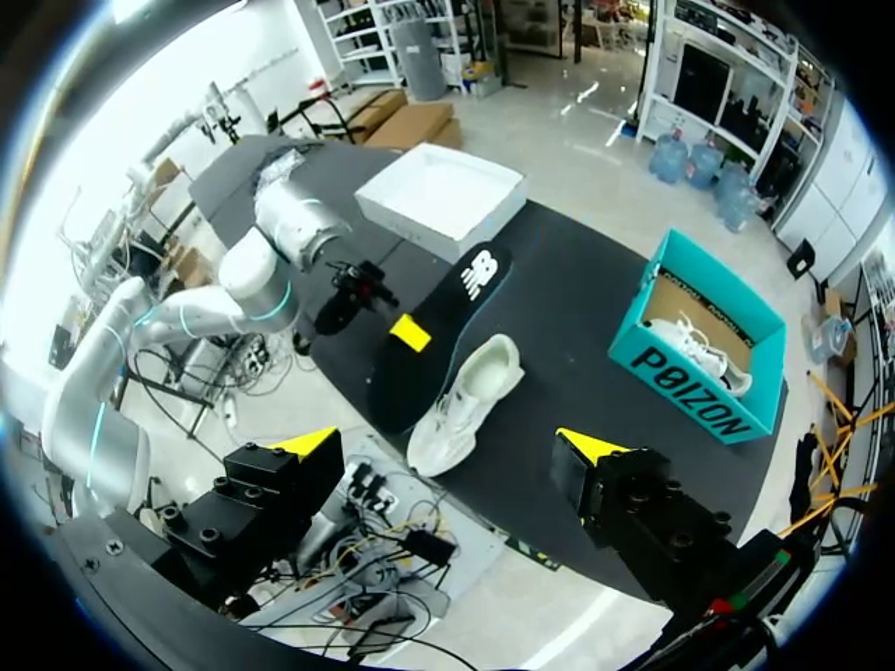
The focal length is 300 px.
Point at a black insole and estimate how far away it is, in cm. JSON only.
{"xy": [409, 380], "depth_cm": 32.7}
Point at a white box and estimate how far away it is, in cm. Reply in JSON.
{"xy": [445, 199], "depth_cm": 80.7}
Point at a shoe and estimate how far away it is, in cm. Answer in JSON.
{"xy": [442, 439], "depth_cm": 45.9}
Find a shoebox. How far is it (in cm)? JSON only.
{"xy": [685, 280], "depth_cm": 54.8}
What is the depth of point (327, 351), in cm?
66.5
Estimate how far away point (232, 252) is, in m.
0.362
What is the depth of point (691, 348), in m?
0.438
